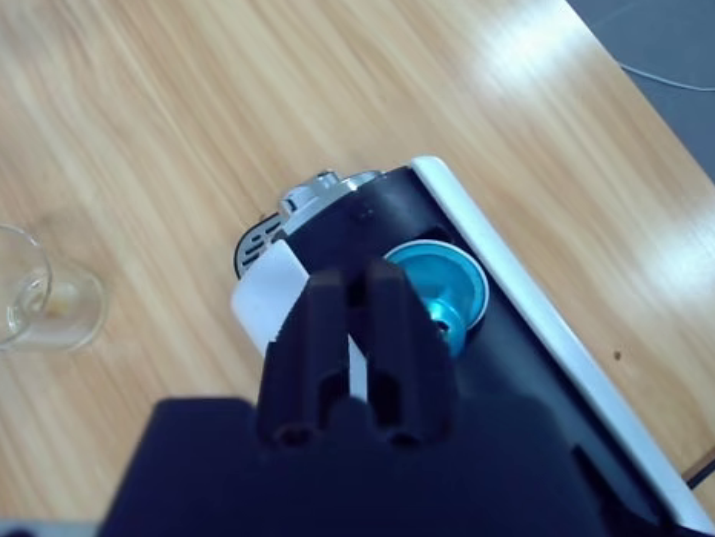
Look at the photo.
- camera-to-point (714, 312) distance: 39.6 cm
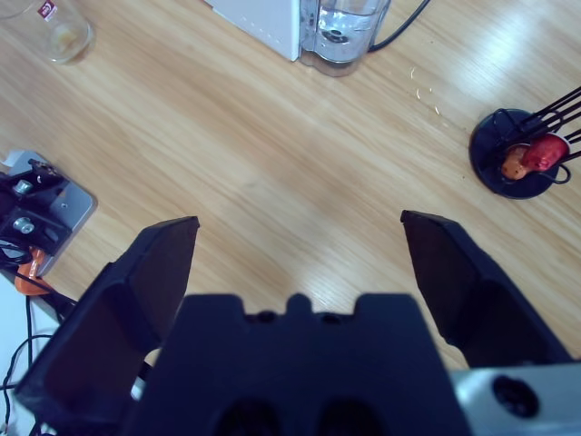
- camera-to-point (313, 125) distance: 32.3 cm
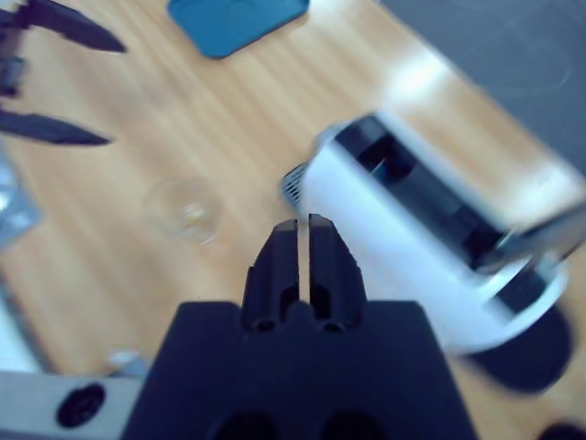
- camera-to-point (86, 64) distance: 51.4 cm
